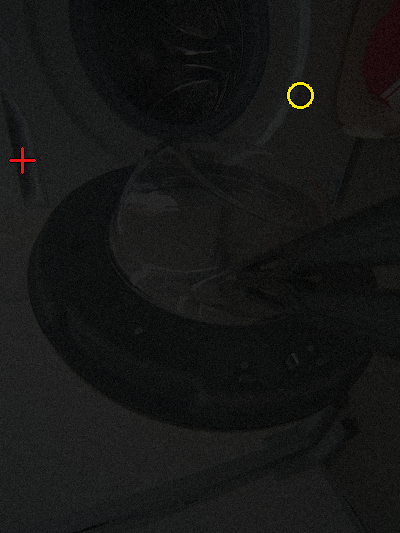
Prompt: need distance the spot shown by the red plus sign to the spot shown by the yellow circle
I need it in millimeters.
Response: 541 millimeters

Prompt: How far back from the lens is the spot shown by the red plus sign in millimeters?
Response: 455 millimeters

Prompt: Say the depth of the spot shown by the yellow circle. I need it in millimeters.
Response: 569 millimeters

